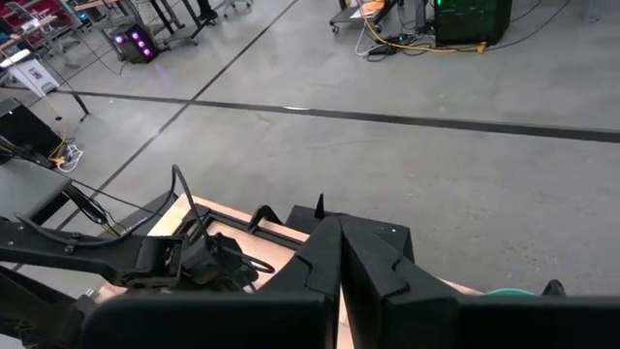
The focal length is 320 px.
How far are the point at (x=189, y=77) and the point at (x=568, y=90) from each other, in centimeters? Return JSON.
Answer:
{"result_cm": 369.8}
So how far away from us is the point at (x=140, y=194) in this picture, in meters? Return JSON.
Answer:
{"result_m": 2.549}
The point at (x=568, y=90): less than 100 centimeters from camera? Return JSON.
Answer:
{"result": false}
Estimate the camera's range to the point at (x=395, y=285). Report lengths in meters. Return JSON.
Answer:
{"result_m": 0.061}
